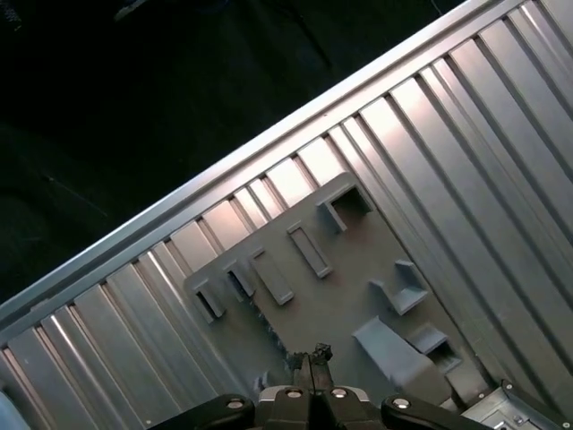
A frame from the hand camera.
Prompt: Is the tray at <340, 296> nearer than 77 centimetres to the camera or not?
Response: Yep.

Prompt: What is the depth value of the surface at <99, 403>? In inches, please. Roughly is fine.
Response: 14 inches.

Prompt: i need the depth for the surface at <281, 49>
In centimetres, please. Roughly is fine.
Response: 119 centimetres.

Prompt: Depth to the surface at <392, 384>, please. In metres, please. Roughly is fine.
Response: 0.23 metres.

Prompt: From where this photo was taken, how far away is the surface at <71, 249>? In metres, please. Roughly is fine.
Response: 1.14 metres.

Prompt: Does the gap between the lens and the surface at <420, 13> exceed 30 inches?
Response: Yep.

